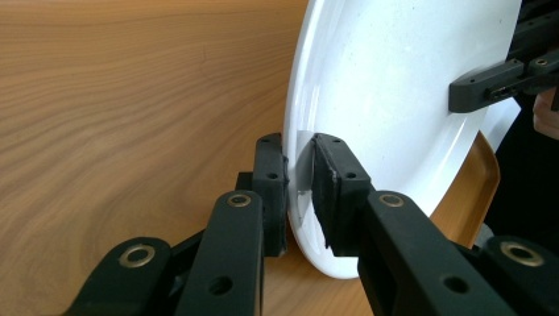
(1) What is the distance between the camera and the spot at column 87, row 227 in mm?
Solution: 108
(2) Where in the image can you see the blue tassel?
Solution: Can't see any blue tassel
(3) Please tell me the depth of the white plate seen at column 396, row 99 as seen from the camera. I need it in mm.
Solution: 165
